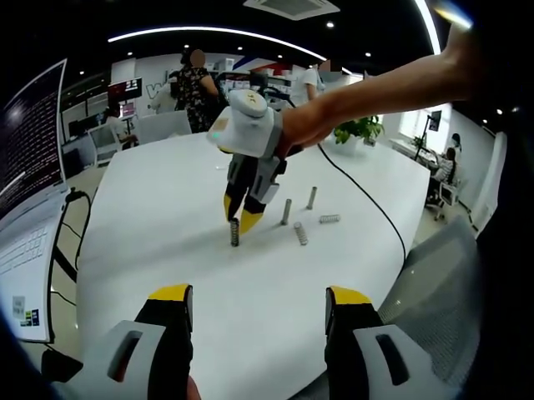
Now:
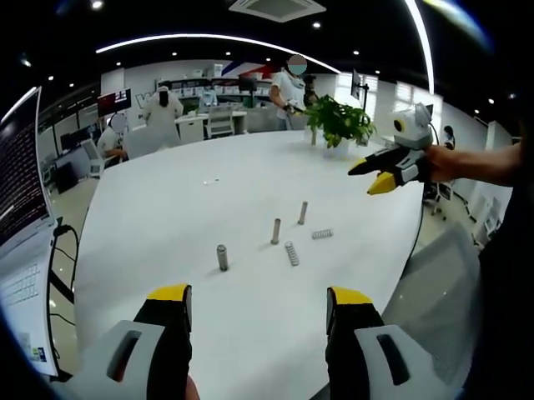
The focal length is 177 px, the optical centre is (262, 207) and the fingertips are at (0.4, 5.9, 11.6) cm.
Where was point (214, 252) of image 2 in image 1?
[227, 227]
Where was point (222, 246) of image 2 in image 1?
[235, 220]
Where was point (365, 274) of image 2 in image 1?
[369, 262]
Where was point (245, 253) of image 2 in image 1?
[257, 230]
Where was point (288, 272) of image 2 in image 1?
[296, 253]
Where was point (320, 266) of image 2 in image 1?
[327, 249]
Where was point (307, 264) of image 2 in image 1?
[314, 246]
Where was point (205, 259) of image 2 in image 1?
[215, 236]
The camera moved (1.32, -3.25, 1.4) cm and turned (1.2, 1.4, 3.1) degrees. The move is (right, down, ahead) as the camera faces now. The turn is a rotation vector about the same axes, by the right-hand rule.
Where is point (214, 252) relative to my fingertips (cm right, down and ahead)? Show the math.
Match in image 1: (227, 227)
Lens distortion: too large to triangulate
Depth ≈ 32.4 cm
Right of the camera ≈ -9.2 cm
Down from the camera ≈ 8.7 cm
From the fingertips = (right, down, depth) − fingertips = (-9.2, 8.7, 32.4) − (0.4, 5.9, 11.6) = (-9.6, 2.8, 20.8) cm
Between the fingers? no
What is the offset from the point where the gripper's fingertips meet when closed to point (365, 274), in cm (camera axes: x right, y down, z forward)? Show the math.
Match in image 1: (369, 262)
Lens distortion: too large to triangulate
Depth ≈ 28.4 cm
Right of the camera ≈ 20.1 cm
Down from the camera ≈ 13.1 cm
From the fingertips = (right, down, depth) − fingertips = (20.1, 13.1, 28.4) − (0.4, 5.9, 11.6) = (19.7, 7.2, 16.8) cm
Between the fingers? no
